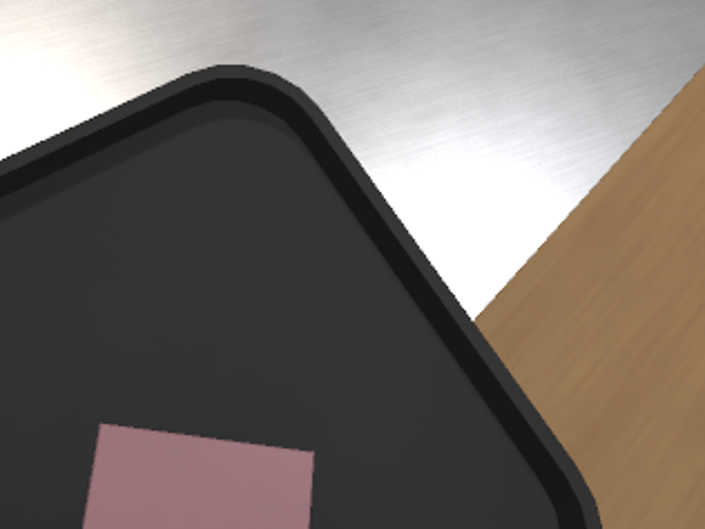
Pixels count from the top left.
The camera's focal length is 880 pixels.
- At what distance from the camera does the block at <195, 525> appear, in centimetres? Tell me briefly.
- From the lens, the block at <195, 525> is about 27.9 cm away.
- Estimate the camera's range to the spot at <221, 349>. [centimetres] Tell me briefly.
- From the lens, the spot at <221, 349> is about 32.8 cm away.
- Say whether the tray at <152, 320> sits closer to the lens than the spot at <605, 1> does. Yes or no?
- yes
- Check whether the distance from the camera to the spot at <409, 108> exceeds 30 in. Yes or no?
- no
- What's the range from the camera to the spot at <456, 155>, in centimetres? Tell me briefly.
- In this image, the depth of the spot at <456, 155> is roughly 39.1 cm.
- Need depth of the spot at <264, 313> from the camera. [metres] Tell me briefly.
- The z-distance from the camera to the spot at <264, 313> is 0.338 m.
